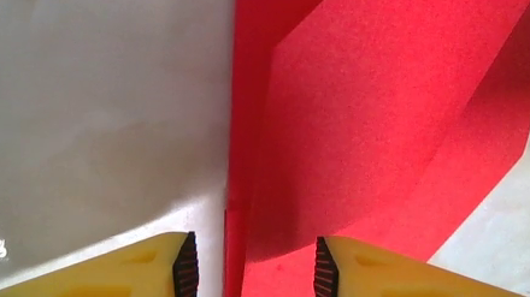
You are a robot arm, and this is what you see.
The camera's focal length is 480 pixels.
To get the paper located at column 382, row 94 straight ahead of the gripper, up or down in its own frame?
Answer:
up
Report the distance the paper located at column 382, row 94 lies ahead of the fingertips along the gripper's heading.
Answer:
0.020 m
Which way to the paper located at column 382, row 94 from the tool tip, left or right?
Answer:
right
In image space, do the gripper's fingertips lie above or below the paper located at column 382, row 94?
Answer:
below
